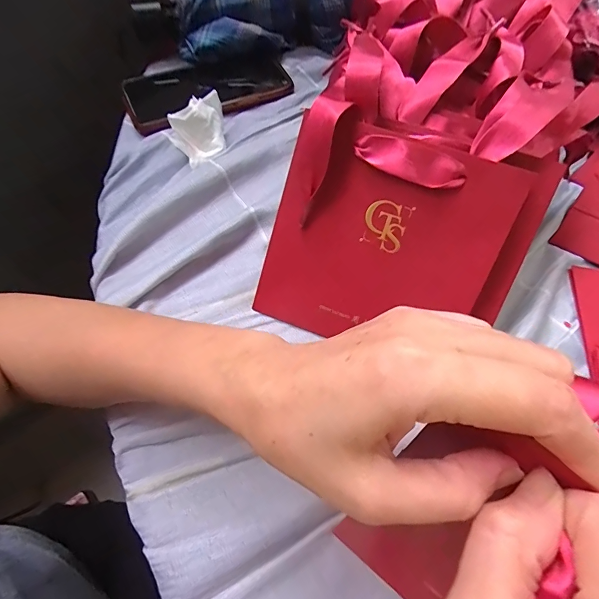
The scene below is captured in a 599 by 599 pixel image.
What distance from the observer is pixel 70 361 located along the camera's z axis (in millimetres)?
199

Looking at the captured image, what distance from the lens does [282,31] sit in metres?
0.40

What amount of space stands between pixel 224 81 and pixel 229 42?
0.126 feet

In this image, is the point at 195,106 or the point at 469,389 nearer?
the point at 469,389

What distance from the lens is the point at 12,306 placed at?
0.753ft

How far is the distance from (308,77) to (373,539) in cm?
42.2

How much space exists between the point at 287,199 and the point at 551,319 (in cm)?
21.4

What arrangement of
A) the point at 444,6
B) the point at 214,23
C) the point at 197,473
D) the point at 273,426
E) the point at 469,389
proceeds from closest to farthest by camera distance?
1. the point at 469,389
2. the point at 273,426
3. the point at 197,473
4. the point at 444,6
5. the point at 214,23

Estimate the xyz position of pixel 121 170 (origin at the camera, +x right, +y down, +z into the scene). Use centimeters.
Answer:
(-15.7, -11.4, 33.1)

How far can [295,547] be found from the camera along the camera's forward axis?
0.21 meters

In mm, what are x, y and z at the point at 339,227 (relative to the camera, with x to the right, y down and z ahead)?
(26, -47, 243)

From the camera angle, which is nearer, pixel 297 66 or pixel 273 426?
pixel 273 426

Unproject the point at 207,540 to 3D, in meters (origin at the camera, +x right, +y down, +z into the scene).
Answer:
(-0.051, 0.132, 0.206)

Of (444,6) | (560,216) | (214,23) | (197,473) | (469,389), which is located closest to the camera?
(469,389)

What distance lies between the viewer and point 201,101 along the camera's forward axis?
1.068 feet

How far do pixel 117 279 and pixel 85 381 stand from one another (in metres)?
0.10

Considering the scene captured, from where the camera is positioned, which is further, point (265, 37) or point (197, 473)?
point (265, 37)

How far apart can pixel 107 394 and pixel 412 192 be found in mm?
210

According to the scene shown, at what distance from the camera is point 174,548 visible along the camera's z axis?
8.07 inches

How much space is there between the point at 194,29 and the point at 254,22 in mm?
63

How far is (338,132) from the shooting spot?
0.704ft

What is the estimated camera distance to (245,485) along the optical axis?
0.22 metres

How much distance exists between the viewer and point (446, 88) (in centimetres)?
24.4
